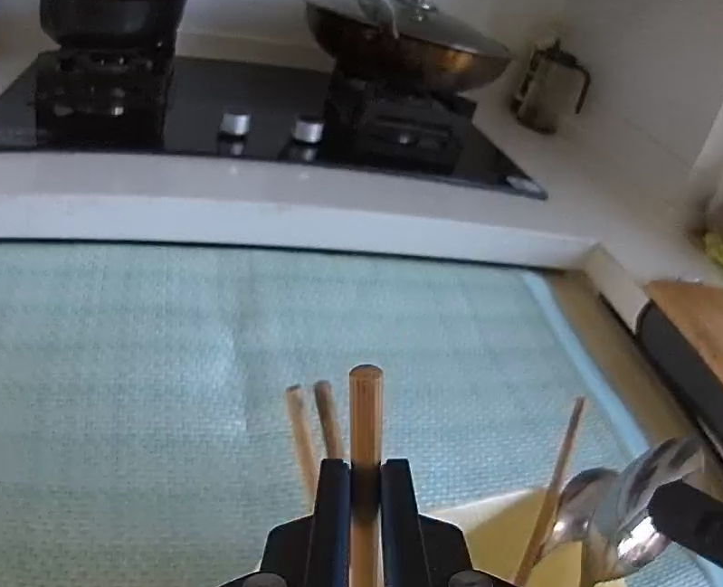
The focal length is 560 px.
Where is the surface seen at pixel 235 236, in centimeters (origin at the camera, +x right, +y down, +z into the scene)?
(-12.4, -5.7, 54.3)

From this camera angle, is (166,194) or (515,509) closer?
(515,509)

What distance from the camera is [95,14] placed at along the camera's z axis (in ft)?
1.879

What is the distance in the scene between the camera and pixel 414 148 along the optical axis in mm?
745

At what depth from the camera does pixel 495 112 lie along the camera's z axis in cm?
107.0

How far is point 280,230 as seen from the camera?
55.5 centimetres

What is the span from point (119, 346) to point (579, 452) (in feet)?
1.302

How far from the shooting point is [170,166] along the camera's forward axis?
548mm

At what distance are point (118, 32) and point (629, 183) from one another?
839 millimetres

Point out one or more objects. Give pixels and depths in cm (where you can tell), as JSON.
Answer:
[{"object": "lidded wok", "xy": [410, 34], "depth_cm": 63.2}, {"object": "cream utensil holder", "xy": [509, 523], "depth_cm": 24.1}, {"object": "black hob", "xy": [238, 116], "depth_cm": 61.1}, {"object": "wooden chopstick", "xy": [365, 423]}]

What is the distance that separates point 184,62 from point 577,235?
676mm

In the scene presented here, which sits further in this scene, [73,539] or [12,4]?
[12,4]

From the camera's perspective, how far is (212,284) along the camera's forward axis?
50.0 centimetres

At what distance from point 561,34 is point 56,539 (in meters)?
1.210

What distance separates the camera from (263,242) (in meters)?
0.556

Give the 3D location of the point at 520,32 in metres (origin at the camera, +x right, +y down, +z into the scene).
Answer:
(0.334, -0.558, 1.060)

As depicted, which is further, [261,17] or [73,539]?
[261,17]

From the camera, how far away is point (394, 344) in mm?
503
